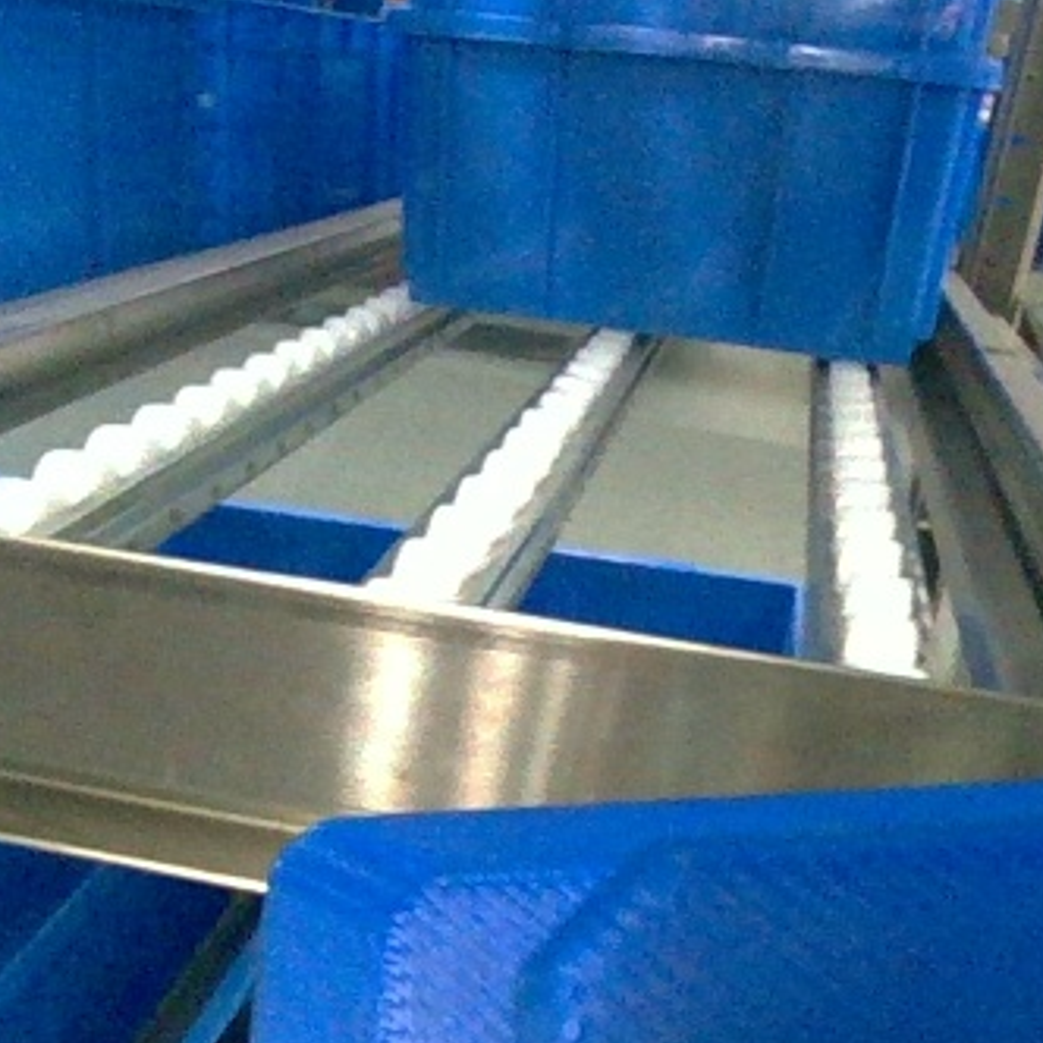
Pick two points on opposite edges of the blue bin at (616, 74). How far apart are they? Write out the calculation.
Actual size ≈ 32.4 cm
Endpoints: (413, 57), (982, 106)
Size in the image = √((982 − 413)² + (106 − 57)²) = 571 px
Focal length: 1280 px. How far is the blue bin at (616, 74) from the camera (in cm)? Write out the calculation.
Depth = focal length × actual size / size in the image = 1280 × 32.4 / 571 = 72.6 cm
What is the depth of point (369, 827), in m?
0.086
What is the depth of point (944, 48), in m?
0.679
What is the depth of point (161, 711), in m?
0.343
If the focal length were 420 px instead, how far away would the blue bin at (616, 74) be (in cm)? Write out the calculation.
Depth = focal length × actual size / size in the image = 420 × 32.4 / 571 = 23.8 cm
